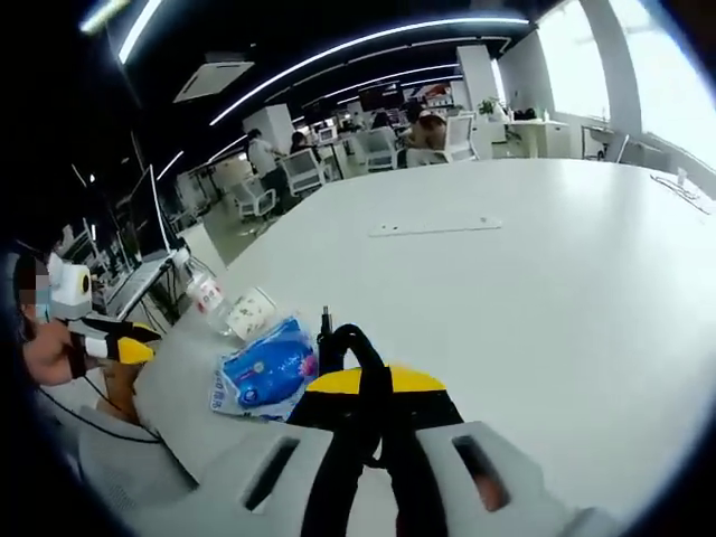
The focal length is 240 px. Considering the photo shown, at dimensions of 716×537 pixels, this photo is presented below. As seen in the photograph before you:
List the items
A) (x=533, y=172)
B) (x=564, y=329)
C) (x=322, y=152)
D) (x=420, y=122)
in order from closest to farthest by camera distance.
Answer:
(x=564, y=329) → (x=533, y=172) → (x=420, y=122) → (x=322, y=152)

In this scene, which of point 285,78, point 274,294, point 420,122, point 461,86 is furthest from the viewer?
point 461,86

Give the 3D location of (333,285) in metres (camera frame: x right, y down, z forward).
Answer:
(-0.060, 0.041, 0.412)

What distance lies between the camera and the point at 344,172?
12.219 ft

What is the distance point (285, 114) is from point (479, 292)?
6.29 metres

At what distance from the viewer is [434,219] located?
0.51m

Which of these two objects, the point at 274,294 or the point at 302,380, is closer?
the point at 302,380

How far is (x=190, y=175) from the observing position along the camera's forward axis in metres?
4.22

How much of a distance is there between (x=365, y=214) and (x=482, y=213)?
1.036 ft

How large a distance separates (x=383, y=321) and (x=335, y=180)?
3292 millimetres

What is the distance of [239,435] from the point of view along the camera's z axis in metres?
0.20

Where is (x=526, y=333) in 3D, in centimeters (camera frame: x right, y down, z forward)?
(18.5, 8.4, 22.3)

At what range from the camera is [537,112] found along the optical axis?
2.21m

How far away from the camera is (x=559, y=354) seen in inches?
7.17

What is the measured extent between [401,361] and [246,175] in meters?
5.81

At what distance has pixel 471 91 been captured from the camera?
4.04 metres

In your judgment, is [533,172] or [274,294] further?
[533,172]

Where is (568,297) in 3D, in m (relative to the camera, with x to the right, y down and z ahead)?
(0.274, 0.047, 0.234)

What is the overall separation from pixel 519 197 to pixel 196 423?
0.81m

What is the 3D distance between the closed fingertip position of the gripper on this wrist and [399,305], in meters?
0.20

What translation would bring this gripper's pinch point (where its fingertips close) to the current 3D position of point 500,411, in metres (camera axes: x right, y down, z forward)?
(0.115, 0.086, 0.038)

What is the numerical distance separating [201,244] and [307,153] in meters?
1.65

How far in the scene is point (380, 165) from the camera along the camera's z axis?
105.13 inches

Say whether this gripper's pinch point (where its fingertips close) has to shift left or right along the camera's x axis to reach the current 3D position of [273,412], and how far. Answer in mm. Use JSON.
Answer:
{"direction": "left", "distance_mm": 123}

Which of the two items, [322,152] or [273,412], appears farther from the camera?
[322,152]

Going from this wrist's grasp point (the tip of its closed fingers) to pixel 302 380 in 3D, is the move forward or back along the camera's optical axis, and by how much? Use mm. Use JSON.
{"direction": "forward", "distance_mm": 124}

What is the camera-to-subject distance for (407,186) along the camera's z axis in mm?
767
